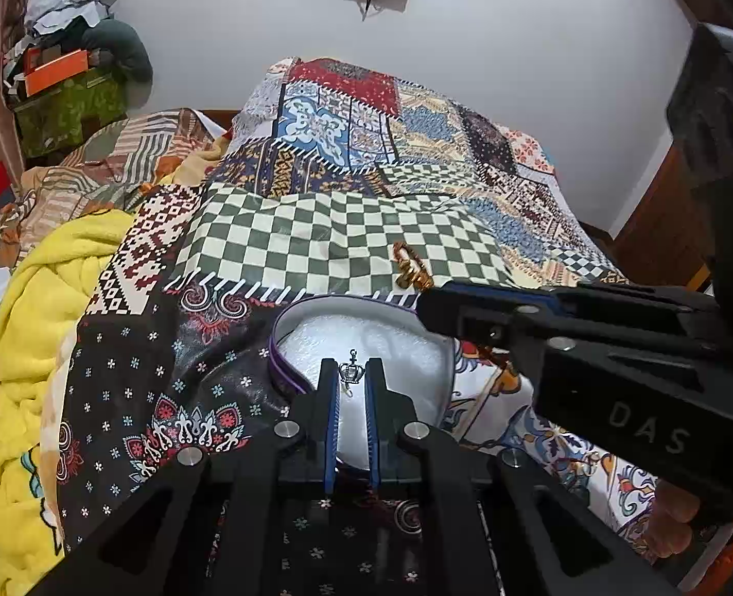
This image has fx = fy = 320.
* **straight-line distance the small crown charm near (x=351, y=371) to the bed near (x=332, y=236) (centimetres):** 11.1
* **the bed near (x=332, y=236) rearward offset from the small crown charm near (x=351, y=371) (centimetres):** 7.1
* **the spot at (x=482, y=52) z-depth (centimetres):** 102.2
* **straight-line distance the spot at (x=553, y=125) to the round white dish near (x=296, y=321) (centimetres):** 177.7
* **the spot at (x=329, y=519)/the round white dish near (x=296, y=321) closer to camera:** spot at (x=329, y=519)
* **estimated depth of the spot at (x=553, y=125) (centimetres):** 128.1
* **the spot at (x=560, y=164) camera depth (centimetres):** 146.9
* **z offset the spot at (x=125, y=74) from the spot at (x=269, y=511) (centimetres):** 77.1
